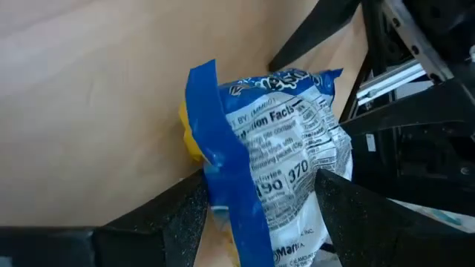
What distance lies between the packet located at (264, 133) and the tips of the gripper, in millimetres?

24

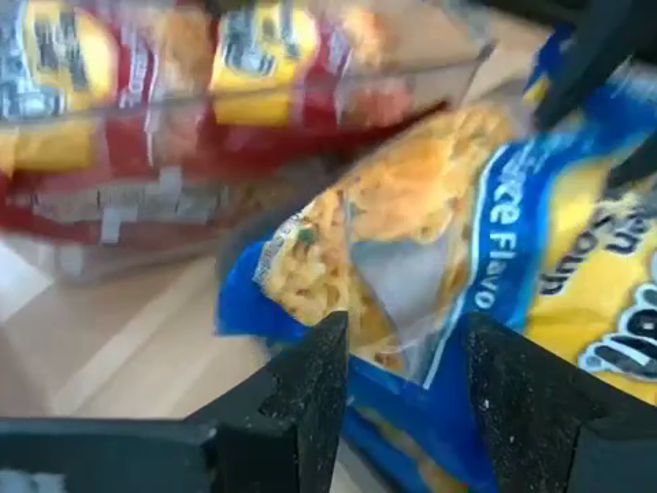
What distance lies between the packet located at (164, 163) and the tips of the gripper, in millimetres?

129

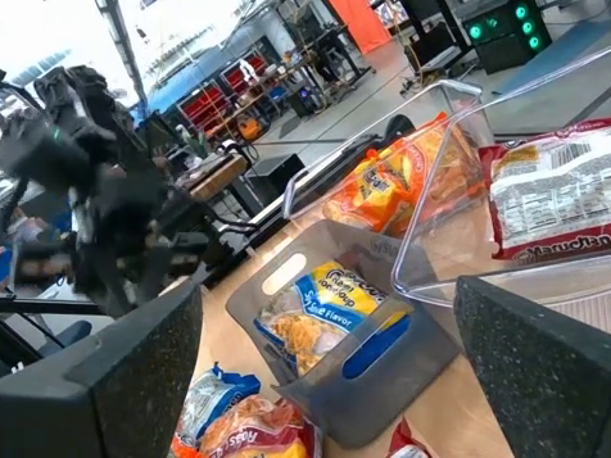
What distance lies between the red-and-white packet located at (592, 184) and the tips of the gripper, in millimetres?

259

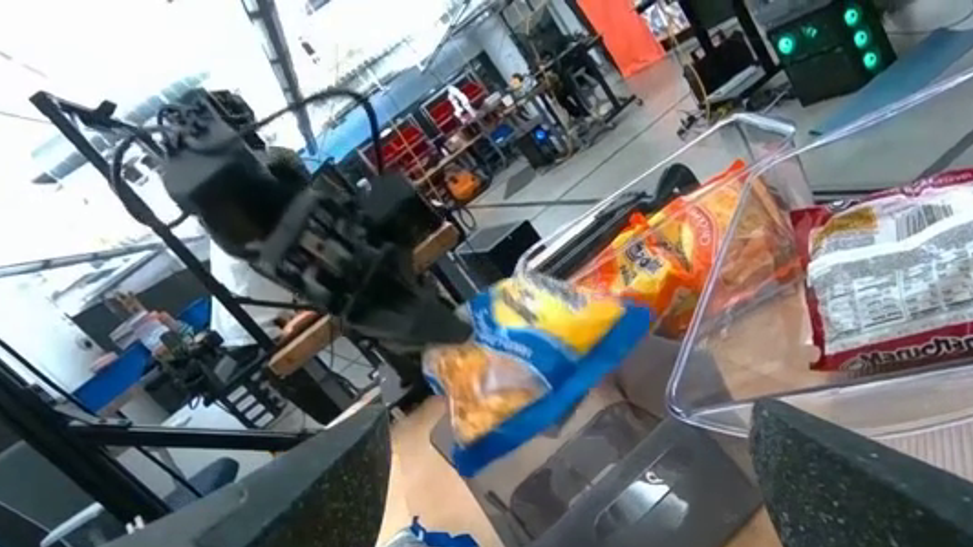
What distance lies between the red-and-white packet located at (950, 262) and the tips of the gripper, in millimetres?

259

